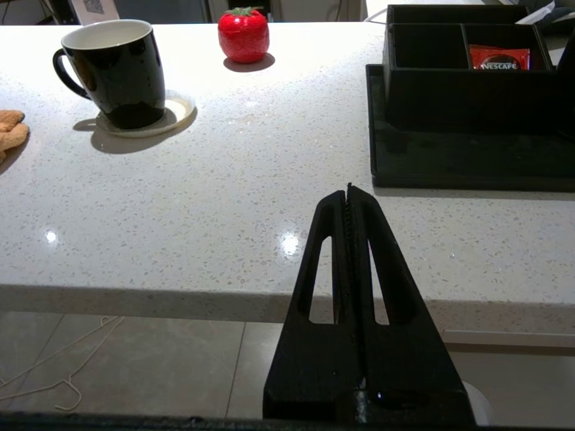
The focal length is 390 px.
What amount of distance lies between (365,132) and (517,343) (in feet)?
0.79

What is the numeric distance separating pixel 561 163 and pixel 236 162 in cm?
30.8

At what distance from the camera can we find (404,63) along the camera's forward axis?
41.7cm

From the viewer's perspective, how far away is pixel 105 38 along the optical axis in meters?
0.43

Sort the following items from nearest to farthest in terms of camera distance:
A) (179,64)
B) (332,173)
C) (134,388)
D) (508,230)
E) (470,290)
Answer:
1. (470,290)
2. (508,230)
3. (332,173)
4. (179,64)
5. (134,388)

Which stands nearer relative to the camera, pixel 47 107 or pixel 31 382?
pixel 47 107

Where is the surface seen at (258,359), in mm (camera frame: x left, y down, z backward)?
(77, 396, -1054)

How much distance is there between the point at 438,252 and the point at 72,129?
1.399 ft

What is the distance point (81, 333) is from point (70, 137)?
0.94 metres

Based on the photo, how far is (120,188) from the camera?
367 mm

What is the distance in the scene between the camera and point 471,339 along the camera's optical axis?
27.0 cm

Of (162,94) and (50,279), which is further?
(162,94)

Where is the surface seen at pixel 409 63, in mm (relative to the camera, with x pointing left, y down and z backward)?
(-137, -170, -416)

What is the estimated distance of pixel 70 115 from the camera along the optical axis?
486mm

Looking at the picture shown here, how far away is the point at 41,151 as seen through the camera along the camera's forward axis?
0.43m

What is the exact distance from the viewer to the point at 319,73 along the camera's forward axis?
0.52 m

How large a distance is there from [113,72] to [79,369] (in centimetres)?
100.8

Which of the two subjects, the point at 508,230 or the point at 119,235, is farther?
the point at 119,235

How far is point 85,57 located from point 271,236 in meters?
0.27

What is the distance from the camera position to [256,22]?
0.53 m

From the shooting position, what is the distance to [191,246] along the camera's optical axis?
302mm

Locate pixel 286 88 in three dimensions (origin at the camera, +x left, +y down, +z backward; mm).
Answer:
(0, -164, -493)

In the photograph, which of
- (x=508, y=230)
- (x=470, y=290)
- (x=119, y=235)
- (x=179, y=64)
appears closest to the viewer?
(x=470, y=290)
